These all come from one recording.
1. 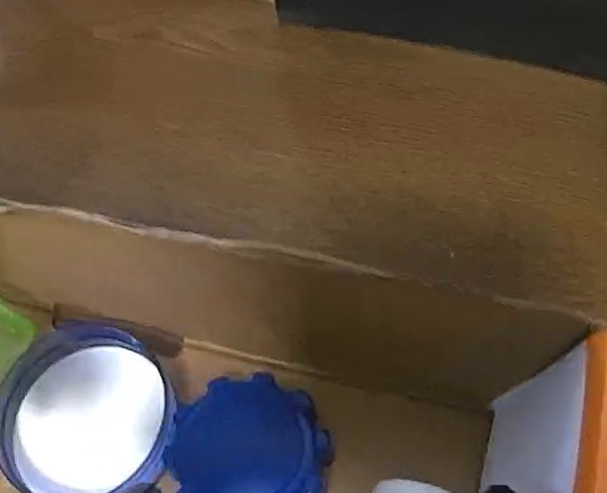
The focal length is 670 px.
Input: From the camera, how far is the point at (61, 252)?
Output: about 216 millimetres
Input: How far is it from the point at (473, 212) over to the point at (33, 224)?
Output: about 171 millimetres
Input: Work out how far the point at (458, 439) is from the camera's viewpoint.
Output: about 209 millimetres
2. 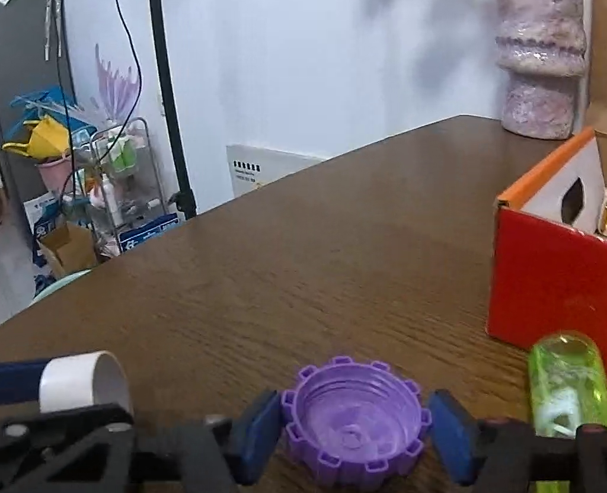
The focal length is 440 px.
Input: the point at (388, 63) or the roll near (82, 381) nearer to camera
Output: the roll near (82, 381)
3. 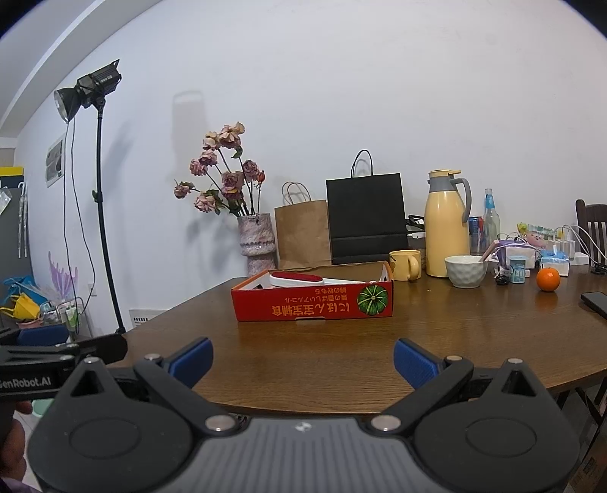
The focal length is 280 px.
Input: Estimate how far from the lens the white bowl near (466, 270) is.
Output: about 597 millimetres
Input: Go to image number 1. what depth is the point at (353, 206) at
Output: about 277 millimetres
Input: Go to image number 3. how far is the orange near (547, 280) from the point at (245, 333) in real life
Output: about 682 millimetres
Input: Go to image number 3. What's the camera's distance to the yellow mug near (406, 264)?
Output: about 760 millimetres
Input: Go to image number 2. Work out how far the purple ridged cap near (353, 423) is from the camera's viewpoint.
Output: about 138 millimetres
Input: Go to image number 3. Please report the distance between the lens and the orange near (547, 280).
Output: about 471 millimetres
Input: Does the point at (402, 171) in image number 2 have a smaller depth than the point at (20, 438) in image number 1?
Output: no
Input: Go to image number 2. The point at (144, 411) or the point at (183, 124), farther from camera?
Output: the point at (183, 124)
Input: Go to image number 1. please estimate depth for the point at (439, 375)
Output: about 203 millimetres
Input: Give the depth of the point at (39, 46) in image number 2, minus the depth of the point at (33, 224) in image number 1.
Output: 1850 millimetres
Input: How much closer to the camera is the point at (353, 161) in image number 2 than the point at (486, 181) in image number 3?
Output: 370 millimetres
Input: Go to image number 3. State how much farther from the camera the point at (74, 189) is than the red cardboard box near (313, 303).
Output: about 843 millimetres
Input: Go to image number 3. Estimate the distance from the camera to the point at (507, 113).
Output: about 759 millimetres
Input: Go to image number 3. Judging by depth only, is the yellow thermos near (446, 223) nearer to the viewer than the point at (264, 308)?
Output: no
